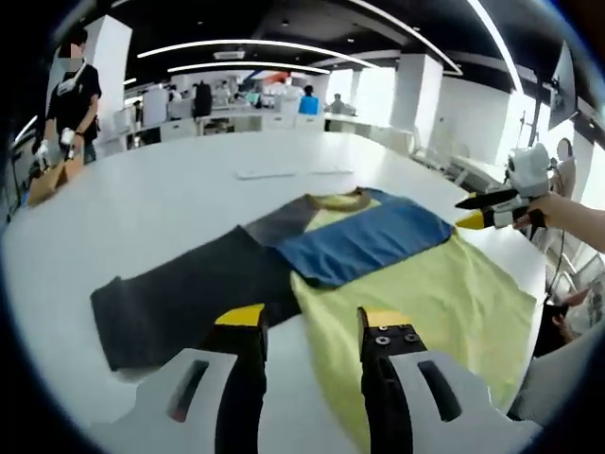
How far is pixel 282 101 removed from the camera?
80.53 inches

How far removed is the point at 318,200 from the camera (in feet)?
1.120

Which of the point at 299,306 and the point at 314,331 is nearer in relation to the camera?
the point at 314,331

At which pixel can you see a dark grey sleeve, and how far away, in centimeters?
(180, 298), 15.5 centimeters

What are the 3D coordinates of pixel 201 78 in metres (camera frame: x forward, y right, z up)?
(4.244, -3.338, 4.426)

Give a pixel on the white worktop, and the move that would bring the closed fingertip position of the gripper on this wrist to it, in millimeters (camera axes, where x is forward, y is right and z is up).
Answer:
[170, 208], offset (157, -237, 75)

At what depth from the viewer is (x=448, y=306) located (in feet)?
0.586

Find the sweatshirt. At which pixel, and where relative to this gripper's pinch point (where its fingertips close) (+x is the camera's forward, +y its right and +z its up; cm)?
[378,260], offset (11.1, 8.6, 0.4)

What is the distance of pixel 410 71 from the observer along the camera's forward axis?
10.013ft

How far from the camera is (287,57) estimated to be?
15.740 feet

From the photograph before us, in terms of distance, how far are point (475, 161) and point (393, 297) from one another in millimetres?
2805

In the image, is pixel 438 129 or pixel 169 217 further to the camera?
pixel 438 129

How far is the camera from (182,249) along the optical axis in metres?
0.212

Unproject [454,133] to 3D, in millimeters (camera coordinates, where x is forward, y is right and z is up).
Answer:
(3545, 3427, 2132)

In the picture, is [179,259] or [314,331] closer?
[314,331]

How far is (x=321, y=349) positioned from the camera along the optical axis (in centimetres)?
13.8

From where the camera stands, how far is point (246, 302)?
0.169 metres

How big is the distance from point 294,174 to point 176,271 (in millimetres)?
331

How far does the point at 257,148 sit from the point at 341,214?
436 millimetres

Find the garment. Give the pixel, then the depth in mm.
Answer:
[397, 274], 220 mm

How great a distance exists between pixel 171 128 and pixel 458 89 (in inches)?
226.16
